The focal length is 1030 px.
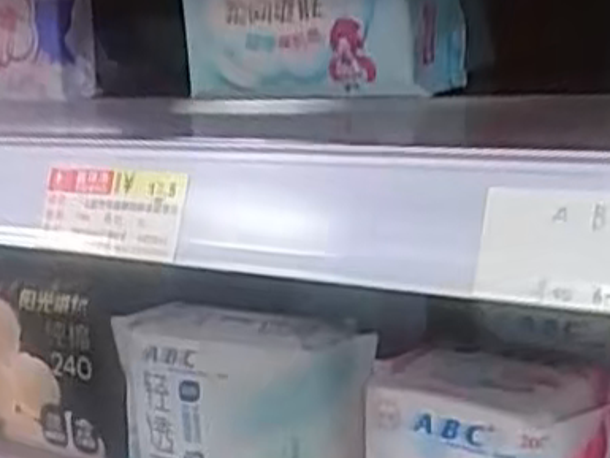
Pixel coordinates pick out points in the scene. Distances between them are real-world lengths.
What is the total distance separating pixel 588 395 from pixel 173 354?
14.7cm

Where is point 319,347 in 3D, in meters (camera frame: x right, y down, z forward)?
(0.005, 0.043, 0.375)

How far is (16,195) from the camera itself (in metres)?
0.391

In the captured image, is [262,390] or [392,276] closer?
[392,276]

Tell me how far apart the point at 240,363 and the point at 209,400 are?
0.069ft

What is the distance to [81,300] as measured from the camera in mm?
419

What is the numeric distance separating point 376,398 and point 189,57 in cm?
21.9

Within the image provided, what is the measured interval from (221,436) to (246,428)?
13mm

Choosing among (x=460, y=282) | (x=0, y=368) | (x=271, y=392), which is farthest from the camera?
(x=0, y=368)

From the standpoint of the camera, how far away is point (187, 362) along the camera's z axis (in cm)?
38.5

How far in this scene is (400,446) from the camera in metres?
0.348

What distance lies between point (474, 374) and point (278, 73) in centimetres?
16.3

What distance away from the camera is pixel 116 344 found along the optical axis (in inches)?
16.09

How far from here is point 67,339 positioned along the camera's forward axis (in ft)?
1.394

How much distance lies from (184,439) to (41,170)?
0.117 metres

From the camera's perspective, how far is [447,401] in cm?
34.0

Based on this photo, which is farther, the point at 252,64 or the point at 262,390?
the point at 252,64

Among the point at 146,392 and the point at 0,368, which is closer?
the point at 146,392

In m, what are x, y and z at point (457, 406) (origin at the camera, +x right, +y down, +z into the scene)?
(0.048, 0.057, 0.335)

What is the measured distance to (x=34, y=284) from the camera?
43.2cm

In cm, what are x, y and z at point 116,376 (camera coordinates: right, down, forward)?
(-7.7, 6.0, 41.4)

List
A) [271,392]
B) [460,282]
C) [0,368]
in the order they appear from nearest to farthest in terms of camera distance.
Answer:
1. [460,282]
2. [271,392]
3. [0,368]

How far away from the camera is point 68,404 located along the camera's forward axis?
43.2 centimetres
